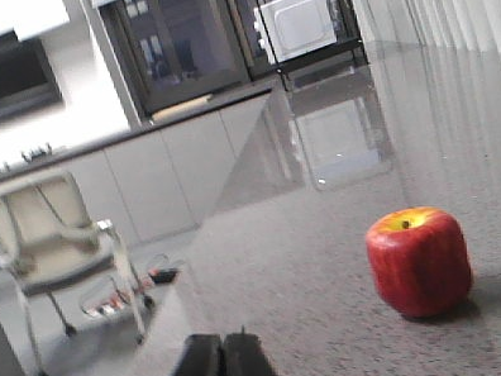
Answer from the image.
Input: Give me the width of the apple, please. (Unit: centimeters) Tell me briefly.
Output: The real width of the apple is roughly 5.9 cm.
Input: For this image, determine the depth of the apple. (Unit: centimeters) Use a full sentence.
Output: The picture puts the apple at a depth of 39.3 cm.
